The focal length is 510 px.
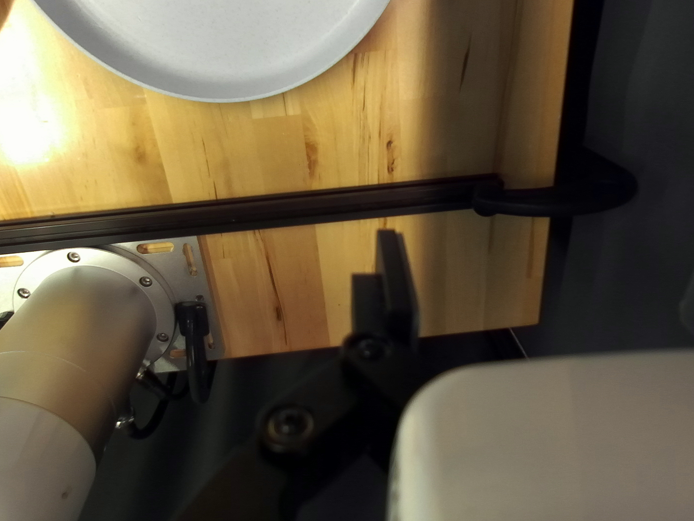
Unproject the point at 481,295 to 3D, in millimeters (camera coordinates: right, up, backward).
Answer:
(118, -31, -452)

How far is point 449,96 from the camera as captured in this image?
36.5cm

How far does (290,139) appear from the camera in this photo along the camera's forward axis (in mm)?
371

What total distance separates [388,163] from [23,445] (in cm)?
28.8

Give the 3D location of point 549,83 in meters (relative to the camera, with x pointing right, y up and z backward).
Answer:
(0.144, 0.126, -0.366)

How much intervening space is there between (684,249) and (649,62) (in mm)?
146

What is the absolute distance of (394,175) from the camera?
39.1 centimetres

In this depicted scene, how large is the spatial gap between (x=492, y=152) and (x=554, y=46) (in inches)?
3.18

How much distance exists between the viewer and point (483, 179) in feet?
1.284

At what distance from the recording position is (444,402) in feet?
0.243

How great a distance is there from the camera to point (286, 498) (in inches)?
3.35

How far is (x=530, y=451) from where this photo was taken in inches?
2.60

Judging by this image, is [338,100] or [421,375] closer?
[421,375]

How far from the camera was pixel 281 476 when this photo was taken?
8.7cm

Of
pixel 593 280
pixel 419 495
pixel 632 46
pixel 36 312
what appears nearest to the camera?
pixel 419 495

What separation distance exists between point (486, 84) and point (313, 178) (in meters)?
0.140

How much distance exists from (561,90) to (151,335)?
1.174ft

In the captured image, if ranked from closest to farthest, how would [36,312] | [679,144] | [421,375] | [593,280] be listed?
1. [421,375]
2. [36,312]
3. [679,144]
4. [593,280]

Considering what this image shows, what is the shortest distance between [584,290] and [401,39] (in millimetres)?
307

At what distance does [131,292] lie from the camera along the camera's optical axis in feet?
1.274

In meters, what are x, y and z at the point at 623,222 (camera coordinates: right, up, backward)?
(0.239, 0.033, -0.446)

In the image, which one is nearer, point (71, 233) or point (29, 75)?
point (29, 75)

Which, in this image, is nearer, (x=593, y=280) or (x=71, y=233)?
(x=71, y=233)
